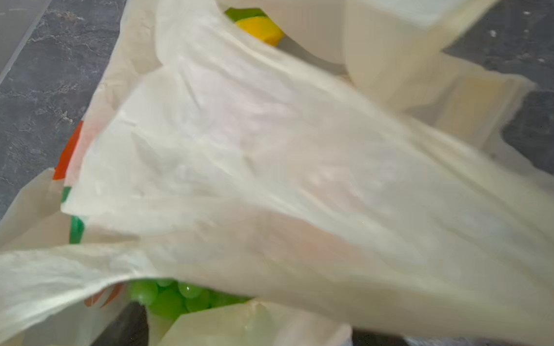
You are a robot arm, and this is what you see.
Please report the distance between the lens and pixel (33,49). about 379 millimeters
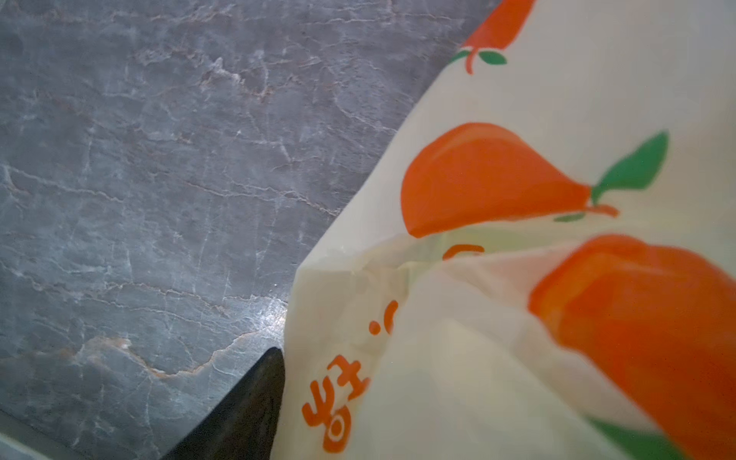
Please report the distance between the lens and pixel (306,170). about 156 millimeters
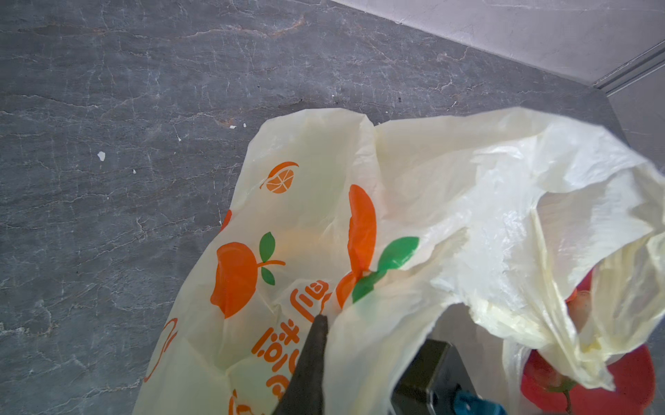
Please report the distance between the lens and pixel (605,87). about 584 millimeters
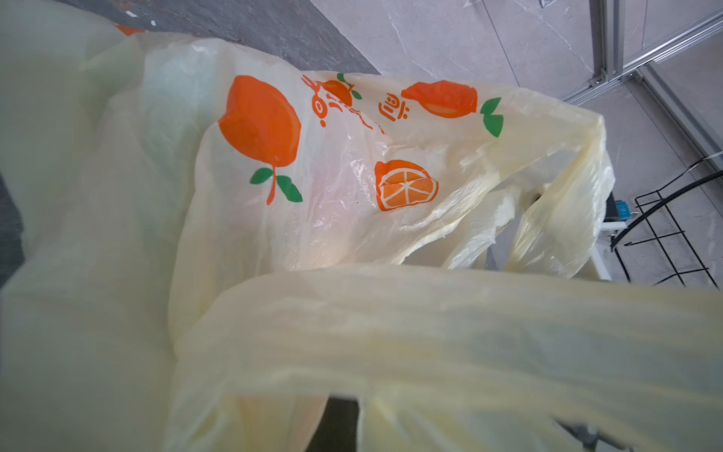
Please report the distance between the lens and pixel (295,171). about 146 millimeters
